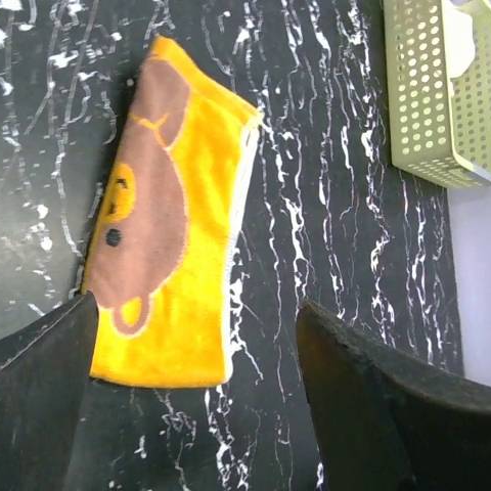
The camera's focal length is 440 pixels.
The distance from the camera to the yellow towel near (158,270) is 0.329m.
The true length of the yellow towel near (158,270), not its pixel size, is 0.249m.
